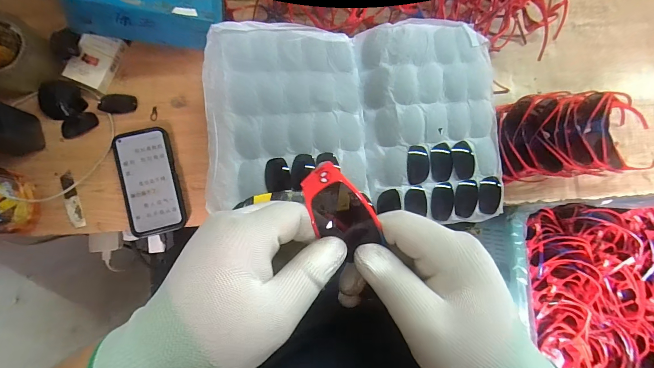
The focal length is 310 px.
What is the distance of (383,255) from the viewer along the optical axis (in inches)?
7.50

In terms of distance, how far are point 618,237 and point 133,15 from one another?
105.2cm

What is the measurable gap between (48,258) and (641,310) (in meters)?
1.28

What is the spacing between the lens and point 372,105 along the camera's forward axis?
0.45 m

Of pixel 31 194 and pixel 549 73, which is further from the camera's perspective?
pixel 549 73

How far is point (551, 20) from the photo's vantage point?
0.58 metres

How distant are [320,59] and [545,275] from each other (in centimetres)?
60.4

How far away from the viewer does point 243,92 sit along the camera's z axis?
0.40 meters

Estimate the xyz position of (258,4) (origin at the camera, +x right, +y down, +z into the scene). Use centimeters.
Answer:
(-11.4, -29.7, 51.2)

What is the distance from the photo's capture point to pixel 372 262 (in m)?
0.19

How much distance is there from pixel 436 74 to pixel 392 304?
0.37 m

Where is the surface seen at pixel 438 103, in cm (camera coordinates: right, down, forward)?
(16.2, -11.7, 45.3)

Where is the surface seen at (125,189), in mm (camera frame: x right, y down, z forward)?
(-312, 8, 479)

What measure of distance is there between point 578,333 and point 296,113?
0.73 m

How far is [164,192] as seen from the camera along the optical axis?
485mm

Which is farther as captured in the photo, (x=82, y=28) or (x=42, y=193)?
(x=42, y=193)

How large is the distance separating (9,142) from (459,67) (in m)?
0.68

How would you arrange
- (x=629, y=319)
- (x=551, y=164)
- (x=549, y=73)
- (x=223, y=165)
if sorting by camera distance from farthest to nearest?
(x=629, y=319) > (x=549, y=73) > (x=551, y=164) > (x=223, y=165)

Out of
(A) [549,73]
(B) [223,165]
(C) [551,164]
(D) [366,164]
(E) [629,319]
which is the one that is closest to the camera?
(B) [223,165]

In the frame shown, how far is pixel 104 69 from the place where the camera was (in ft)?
1.60

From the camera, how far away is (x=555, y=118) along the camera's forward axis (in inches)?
20.36

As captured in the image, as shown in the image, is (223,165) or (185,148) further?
(185,148)

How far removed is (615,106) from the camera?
569mm
